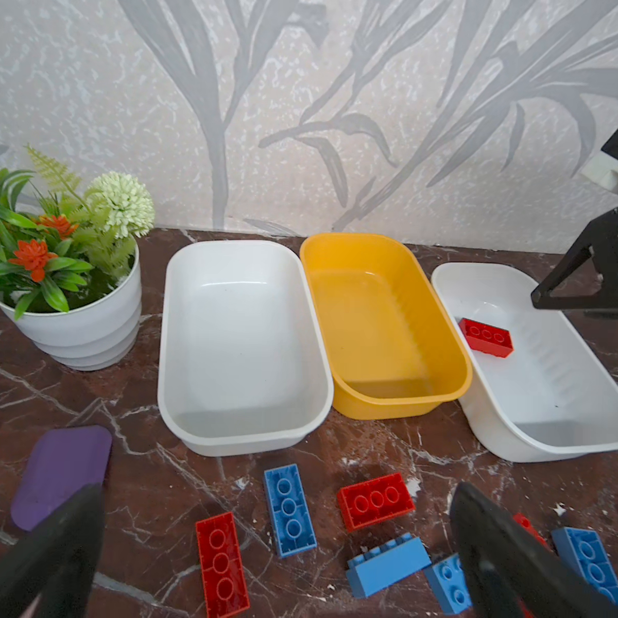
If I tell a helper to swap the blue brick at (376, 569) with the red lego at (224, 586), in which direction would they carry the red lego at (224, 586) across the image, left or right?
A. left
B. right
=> B
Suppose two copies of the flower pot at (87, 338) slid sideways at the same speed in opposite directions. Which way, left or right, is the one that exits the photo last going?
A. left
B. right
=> B
